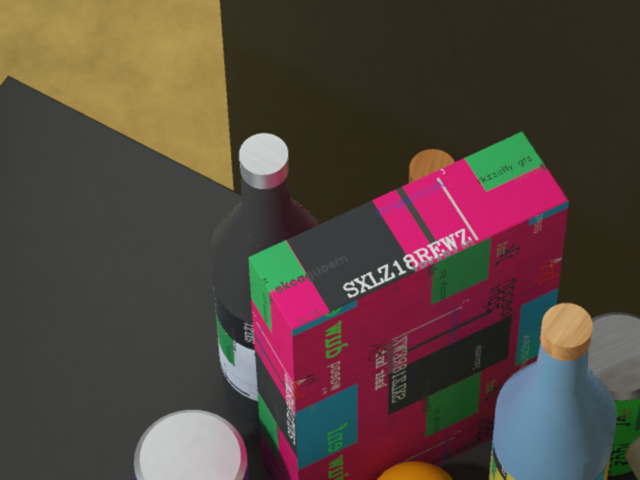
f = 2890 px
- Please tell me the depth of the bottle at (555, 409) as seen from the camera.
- 1.77 metres
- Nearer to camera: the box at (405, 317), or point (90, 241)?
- the box at (405, 317)
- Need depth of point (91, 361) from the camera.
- 2.05 metres
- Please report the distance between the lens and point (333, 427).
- 1.87 metres
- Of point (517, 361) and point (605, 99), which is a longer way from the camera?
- point (605, 99)
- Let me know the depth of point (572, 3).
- 2.24 metres
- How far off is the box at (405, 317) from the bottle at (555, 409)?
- 0.11 metres
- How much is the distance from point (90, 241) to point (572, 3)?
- 0.43 metres
